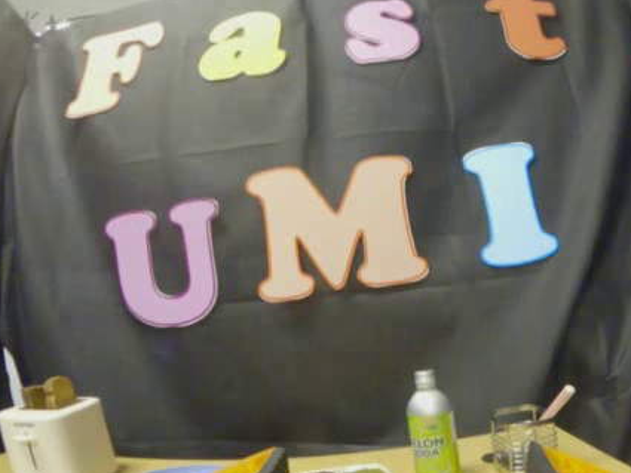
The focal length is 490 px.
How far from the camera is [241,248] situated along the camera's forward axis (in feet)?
3.639

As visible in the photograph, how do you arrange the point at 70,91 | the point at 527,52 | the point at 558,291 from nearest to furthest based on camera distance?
the point at 558,291
the point at 527,52
the point at 70,91

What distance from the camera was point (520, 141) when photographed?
103.5 centimetres

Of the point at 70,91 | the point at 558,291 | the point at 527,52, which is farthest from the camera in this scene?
the point at 70,91

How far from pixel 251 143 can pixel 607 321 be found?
949 mm

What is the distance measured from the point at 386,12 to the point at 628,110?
2.321ft

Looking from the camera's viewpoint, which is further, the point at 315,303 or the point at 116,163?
the point at 116,163

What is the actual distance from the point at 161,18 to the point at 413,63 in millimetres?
861

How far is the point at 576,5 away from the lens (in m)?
1.076

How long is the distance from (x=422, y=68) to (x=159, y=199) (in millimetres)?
755

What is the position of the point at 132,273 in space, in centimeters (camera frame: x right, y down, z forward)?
(-46.1, 9.8, 116.1)

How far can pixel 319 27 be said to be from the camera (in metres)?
1.224

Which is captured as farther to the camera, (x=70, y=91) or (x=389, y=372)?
(x=70, y=91)

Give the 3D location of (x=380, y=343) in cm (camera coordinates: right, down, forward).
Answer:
(13.2, 25.5, 98.5)

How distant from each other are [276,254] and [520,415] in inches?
25.70

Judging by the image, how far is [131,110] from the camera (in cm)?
130.7

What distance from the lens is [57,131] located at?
1.331 m

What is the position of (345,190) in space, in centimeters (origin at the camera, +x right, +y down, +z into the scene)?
(6.4, -11.8, 108.8)

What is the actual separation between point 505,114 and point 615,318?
1.963 feet

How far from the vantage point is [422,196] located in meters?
1.053

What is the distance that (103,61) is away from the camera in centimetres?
139.4

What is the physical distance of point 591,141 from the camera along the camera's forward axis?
0.978 meters
